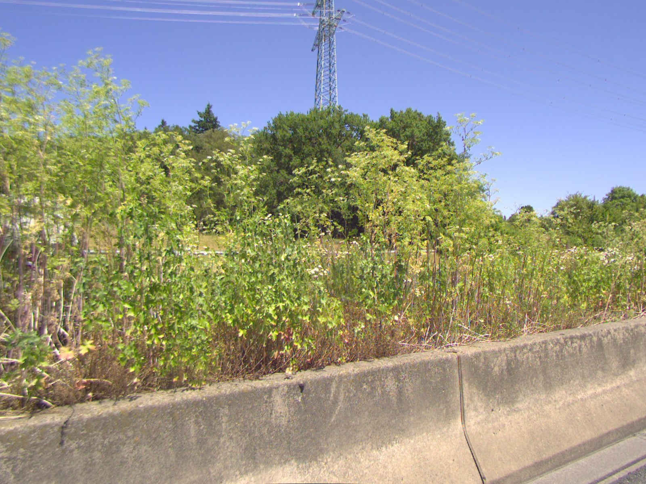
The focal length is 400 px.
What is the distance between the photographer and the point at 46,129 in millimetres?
2407

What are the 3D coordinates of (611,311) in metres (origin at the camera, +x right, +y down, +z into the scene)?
(3.22, 0.75, 4.49)

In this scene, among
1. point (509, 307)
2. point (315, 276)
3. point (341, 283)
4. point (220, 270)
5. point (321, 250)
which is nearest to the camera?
point (220, 270)

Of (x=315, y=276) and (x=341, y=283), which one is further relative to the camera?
(x=315, y=276)

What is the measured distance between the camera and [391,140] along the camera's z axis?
2910 mm

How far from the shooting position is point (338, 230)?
10.9 ft

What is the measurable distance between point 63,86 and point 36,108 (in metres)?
0.62

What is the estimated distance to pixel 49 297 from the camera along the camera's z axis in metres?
2.62

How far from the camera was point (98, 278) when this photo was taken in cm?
198

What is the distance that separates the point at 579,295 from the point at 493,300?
6.52ft

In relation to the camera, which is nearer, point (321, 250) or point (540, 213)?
point (321, 250)

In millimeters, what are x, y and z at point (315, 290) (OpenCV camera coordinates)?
(-62, 384, 3261)

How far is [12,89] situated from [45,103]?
0.17 metres

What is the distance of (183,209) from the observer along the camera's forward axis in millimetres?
3402

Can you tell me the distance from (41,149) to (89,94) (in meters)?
0.66

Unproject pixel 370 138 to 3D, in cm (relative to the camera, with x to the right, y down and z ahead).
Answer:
(33, -69, 279)

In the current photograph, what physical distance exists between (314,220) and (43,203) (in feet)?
6.87

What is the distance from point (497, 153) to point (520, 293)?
154 cm

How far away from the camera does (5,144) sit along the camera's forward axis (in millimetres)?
1995

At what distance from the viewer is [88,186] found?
2400mm

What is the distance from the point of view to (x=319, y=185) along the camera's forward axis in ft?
11.1

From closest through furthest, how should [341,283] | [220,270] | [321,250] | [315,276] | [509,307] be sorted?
[220,270] → [341,283] → [315,276] → [321,250] → [509,307]

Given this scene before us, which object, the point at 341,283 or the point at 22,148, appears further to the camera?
the point at 341,283
